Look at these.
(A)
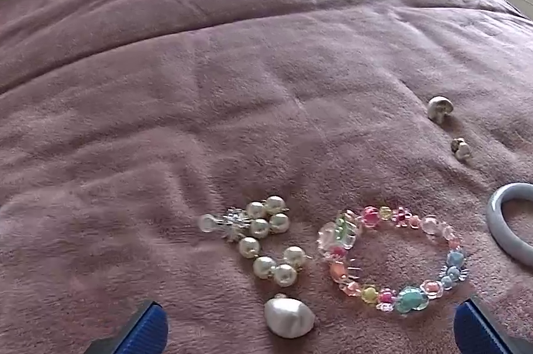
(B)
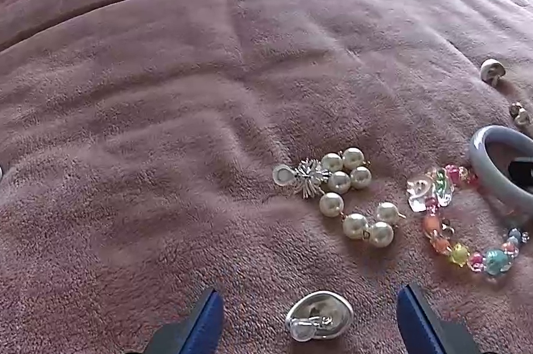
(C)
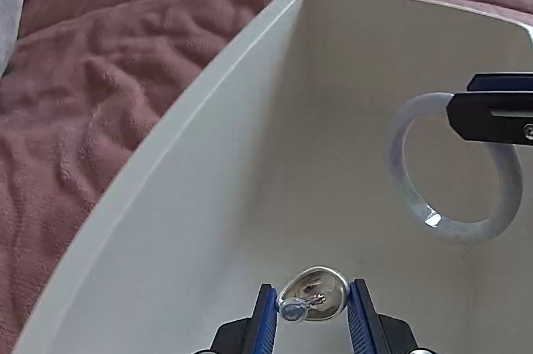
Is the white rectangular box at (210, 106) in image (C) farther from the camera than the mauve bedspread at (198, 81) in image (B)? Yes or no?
No

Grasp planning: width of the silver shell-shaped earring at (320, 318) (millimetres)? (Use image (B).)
27

